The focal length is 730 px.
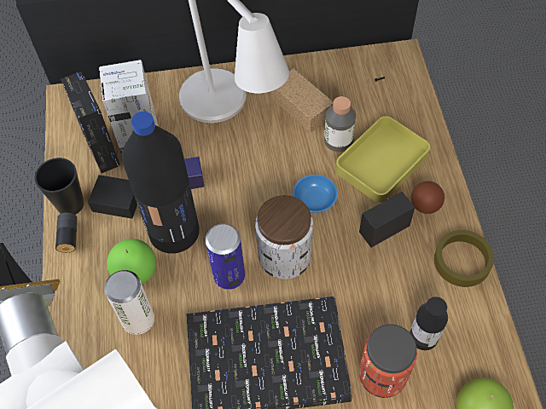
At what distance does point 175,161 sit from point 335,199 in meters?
0.332

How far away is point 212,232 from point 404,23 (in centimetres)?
69.5

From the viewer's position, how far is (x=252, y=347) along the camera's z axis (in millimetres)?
1115

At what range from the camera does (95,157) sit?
128.0 centimetres

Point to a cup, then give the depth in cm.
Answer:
(57, 180), 126.4 cm

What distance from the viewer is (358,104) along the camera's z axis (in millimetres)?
1393

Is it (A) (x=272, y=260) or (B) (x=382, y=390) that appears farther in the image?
(A) (x=272, y=260)

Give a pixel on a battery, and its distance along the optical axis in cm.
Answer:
(66, 233), 122.3 cm

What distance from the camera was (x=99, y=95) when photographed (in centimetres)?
142.0

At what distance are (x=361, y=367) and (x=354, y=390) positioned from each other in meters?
0.051

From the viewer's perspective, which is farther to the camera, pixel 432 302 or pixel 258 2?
pixel 258 2

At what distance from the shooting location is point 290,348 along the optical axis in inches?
43.80

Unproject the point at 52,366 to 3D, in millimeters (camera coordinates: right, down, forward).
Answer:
(-272, 201, 899)

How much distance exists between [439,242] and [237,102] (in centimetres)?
46.2

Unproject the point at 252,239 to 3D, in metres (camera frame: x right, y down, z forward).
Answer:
(-0.034, 0.061, 1.245)

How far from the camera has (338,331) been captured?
112.5 centimetres

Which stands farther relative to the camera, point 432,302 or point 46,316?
point 432,302

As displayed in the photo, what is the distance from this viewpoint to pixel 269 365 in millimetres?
1100

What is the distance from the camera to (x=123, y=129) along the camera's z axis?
123.8 cm
